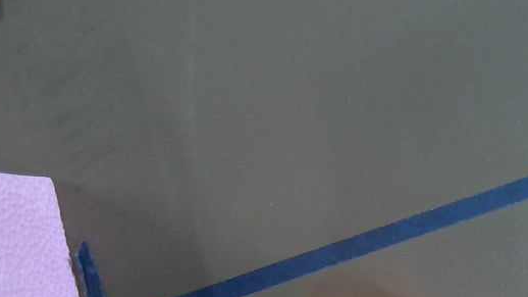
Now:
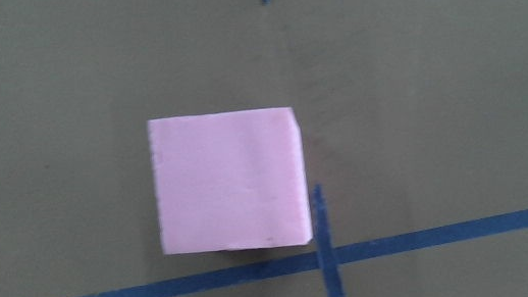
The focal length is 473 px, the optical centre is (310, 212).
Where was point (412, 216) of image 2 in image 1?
[206, 268]
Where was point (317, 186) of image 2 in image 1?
[83, 245]
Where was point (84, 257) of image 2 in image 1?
out of view
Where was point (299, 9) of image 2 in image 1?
[36, 26]
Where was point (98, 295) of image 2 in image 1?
out of view
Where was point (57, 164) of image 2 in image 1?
out of view
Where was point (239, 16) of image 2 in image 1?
out of view
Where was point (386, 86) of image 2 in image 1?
[157, 112]
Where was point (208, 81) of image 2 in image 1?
out of view
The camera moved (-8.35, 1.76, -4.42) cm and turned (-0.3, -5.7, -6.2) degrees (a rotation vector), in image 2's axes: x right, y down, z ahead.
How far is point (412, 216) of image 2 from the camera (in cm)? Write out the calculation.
In image 1: (206, 268)
Lens distortion: small
With the camera's turn undone = (206, 268) rotated by (0.3, 5.7, 6.2) degrees = (249, 256)
Disparity in x = 249 - 412 = -163 px
Pixels from centre = 249 - 310 = -61 px
Depth = (focal length × move right - pixels from centre × move ahead) / disparity = (473 × (-8.35) - (-61) × (-4.42)) / (-163) = (-3949.55 - 269.62) / (-163) = -4219.17 / (-163) = 25.9 cm
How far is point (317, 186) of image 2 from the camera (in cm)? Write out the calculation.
In image 1: (83, 245)
Lens distortion: small
With the camera's turn undone = (83, 245) rotated by (0.3, 5.7, 6.2) degrees = (136, 220)
Disparity in x = 136 - 317 = -181 px
Pixels from centre = 136 - 310 = -174 px
Depth = (focal length × move right - pixels from centre × move ahead) / disparity = (473 × (-8.35) - (-174) × (-4.42)) / (-181) = (-3949.55 - 769.08) / (-181) = -4718.63 / (-181) = 26.1 cm
